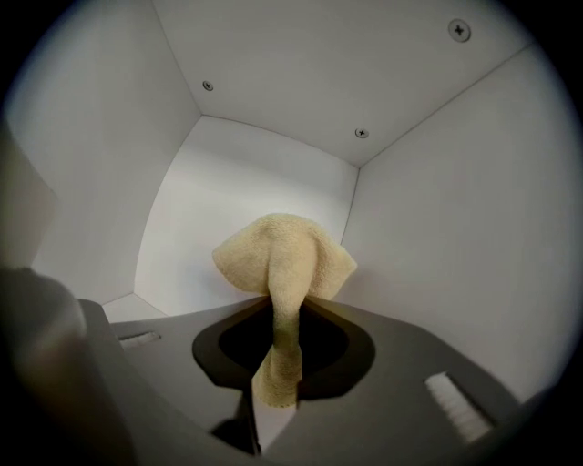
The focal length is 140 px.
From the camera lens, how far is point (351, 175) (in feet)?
0.568

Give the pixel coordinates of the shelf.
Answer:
[455, 238]

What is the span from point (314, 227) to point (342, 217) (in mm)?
88

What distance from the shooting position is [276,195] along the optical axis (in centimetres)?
16.1

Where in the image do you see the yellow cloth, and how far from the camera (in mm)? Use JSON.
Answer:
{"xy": [285, 260], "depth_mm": 93}

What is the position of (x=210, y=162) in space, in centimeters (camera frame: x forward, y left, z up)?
(15.3, 10.3, 8.7)

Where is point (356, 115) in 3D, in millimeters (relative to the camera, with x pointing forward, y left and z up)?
(101, -63, 109)

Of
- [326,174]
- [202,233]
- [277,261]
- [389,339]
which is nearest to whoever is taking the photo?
[389,339]

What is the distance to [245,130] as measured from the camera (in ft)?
0.525

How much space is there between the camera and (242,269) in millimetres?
106

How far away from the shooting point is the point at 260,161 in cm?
16.1

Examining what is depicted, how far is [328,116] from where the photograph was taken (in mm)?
115

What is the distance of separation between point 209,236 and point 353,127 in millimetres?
199

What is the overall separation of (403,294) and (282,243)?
8.4 cm

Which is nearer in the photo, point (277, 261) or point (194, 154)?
point (277, 261)

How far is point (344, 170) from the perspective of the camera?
17.3 cm

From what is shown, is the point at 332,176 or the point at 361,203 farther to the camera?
the point at 332,176

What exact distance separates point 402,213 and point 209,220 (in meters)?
0.191

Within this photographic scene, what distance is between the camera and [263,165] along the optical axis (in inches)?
6.33
